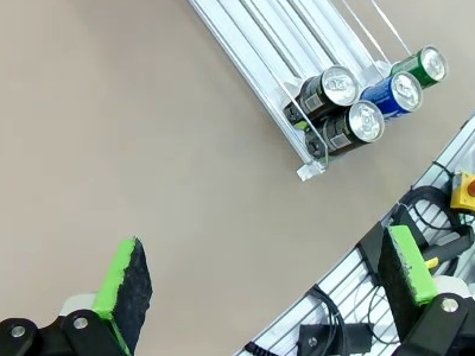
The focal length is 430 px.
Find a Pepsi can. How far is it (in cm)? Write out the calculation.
Pixel: (396, 95)
Edges: (383, 79), (404, 114)
Apparent size = sqrt((404 - 383)^2 + (114 - 79)^2) = 41 px
Physical size ≈ 5.1 cm
Distance = focal length * physical size / apparent size = 430 * 5.1 / 41 = 53.5 cm
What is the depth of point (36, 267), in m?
0.454
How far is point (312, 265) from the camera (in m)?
0.563
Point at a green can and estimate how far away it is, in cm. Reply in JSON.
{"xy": [428, 65], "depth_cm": 53.2}
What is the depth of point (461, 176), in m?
0.808
